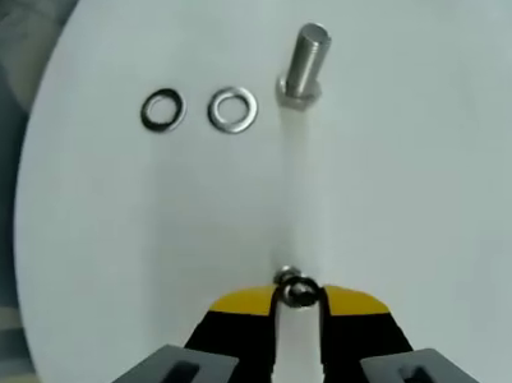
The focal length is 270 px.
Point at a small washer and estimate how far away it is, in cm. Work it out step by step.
Location: (234, 92)
Edges: (208, 110), (257, 110)
Apparent span = 257 - 208 = 49 px
Actual span ≈ 3.5 cm
Depth = focal length · actual span / apparent span = 270 · 3.5 / 49 = 19.3 cm
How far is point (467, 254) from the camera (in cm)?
18.6
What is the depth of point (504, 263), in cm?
19.0
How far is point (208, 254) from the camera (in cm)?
15.9
